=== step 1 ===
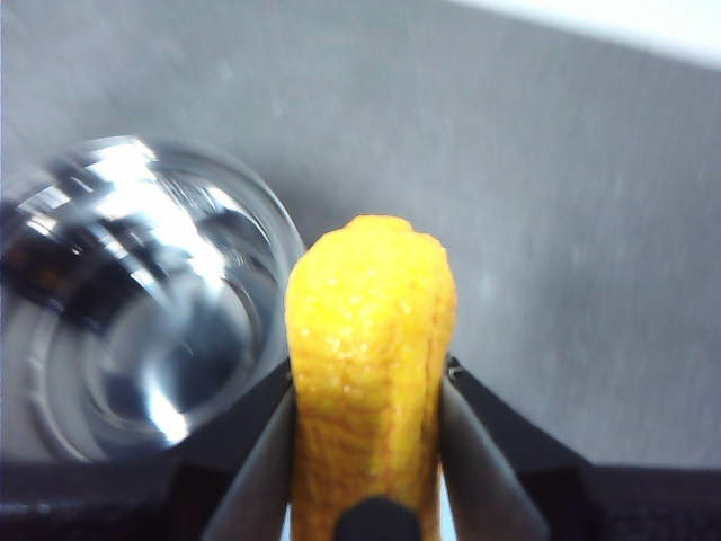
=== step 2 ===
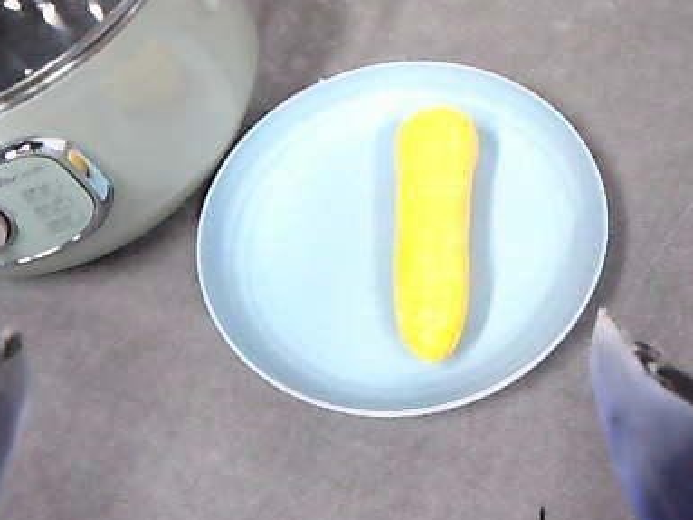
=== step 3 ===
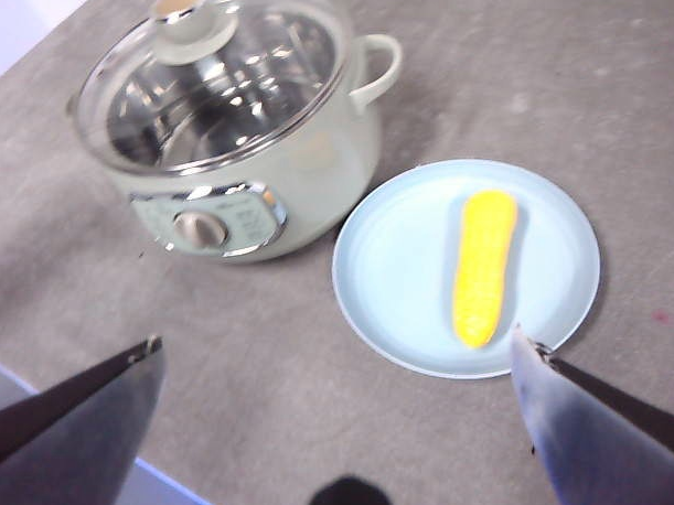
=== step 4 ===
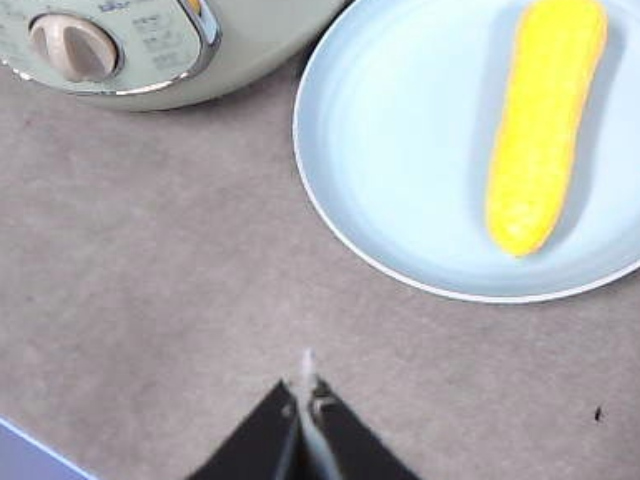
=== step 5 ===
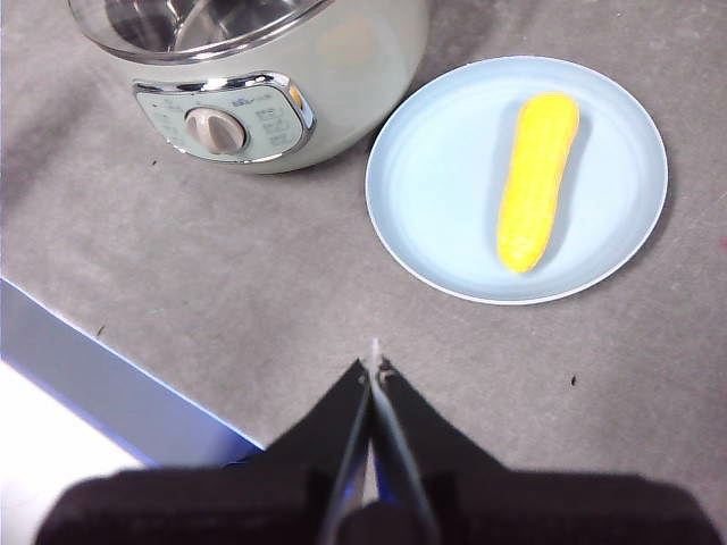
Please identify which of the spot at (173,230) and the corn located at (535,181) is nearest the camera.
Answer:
The corn located at (535,181)
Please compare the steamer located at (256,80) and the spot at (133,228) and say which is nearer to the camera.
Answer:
The steamer located at (256,80)
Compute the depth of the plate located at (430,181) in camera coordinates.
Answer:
Approx. 15.3 inches
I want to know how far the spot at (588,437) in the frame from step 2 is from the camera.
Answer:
Approx. 14.0 inches
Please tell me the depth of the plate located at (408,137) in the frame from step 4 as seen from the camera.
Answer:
Approx. 15.1 inches
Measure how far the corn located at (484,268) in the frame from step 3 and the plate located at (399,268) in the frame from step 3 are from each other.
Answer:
Approx. 3.0 inches
